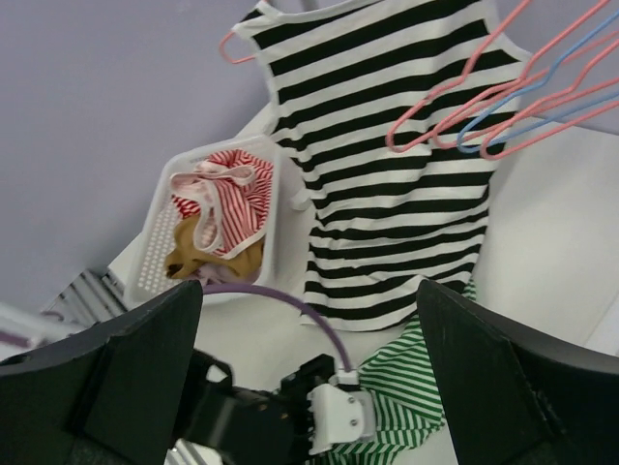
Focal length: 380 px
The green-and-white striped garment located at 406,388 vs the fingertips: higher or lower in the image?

lower

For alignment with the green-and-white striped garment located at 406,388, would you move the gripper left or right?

right

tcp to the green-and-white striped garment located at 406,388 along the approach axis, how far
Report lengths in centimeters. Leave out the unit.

7.8

